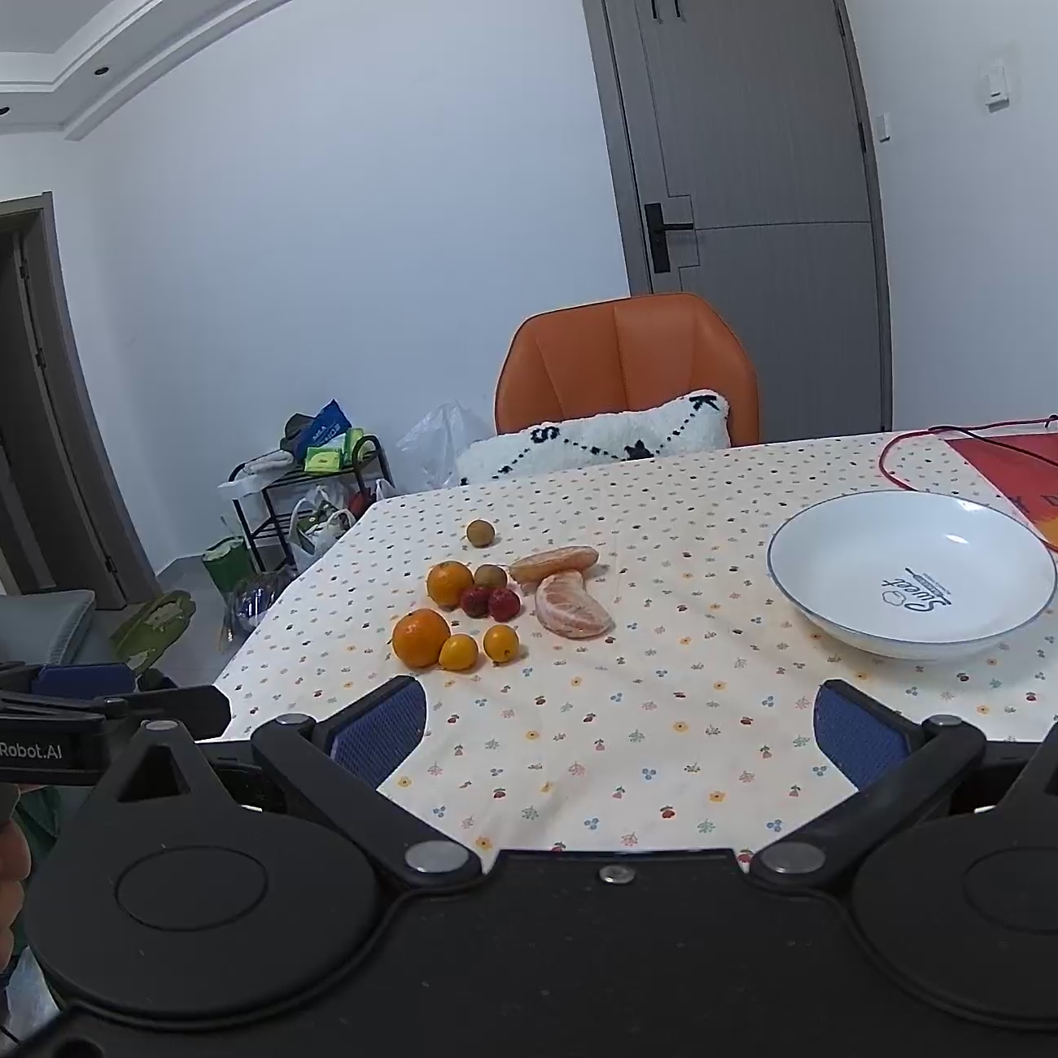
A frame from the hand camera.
- Dragging the white patterned pillow located at (688, 424) to the right in the image: toward the centre or away from the centre?
- away from the centre
- If the camera pans left, does the white patterned pillow located at (688, 424) leave the frame earlier or later than whatever is at the centre right now?
- earlier
